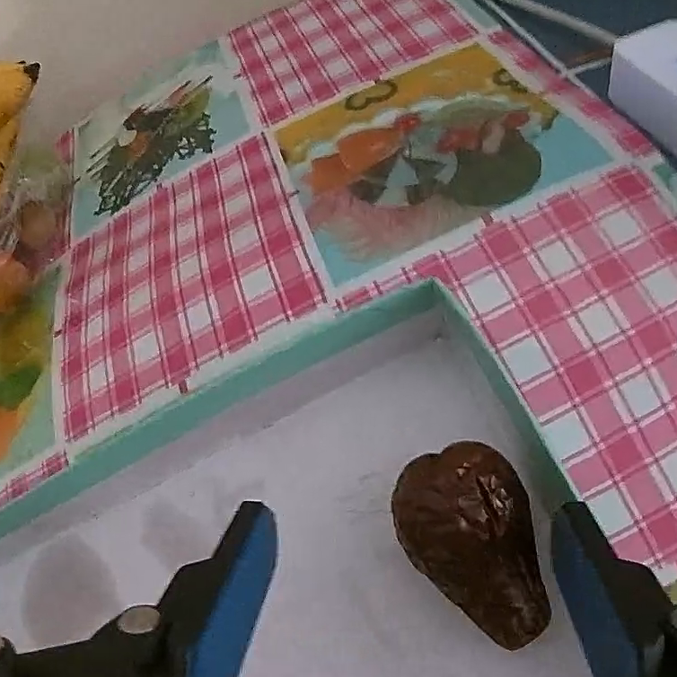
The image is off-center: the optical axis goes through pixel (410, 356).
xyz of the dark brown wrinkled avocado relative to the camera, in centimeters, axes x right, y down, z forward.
(1.2, 3.1, 12.7)
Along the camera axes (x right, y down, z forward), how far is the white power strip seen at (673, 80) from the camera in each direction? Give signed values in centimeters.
(10.3, -11.4, 17.6)
